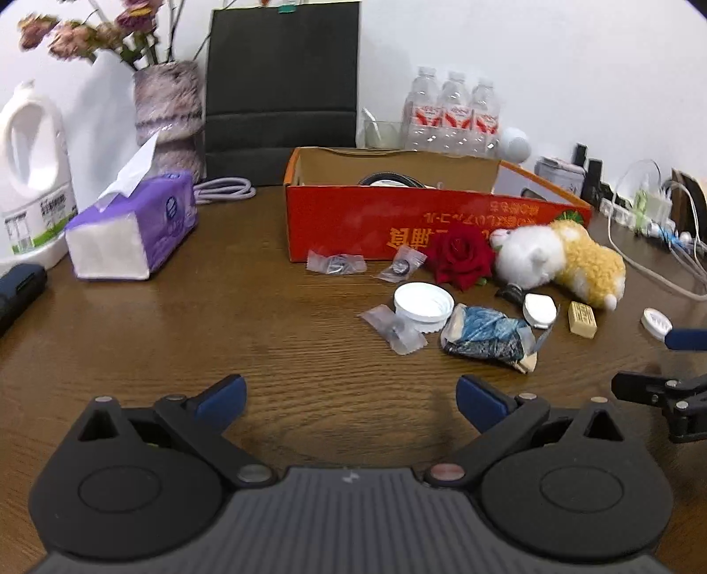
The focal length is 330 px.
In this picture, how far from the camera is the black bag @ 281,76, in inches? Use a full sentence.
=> Relative to the camera, the black bag @ 281,76 sits at a depth of 17.1in.
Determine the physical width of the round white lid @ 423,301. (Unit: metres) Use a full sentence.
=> To grasp the round white lid @ 423,301, the gripper must open about 0.042m.
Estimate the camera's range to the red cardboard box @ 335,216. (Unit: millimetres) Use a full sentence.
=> Along the camera's viewing axis, the red cardboard box @ 335,216 is 267mm out.
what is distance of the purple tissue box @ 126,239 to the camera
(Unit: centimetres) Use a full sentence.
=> Along the camera's viewing axis, the purple tissue box @ 126,239 is 23.4cm out.
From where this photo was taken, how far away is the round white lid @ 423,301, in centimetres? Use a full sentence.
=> From where the picture was taken, the round white lid @ 423,301 is about 22.1cm away.
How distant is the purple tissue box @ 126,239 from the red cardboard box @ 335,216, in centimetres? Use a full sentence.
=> distance from the red cardboard box @ 335,216 to the purple tissue box @ 126,239 is roughly 18.4cm
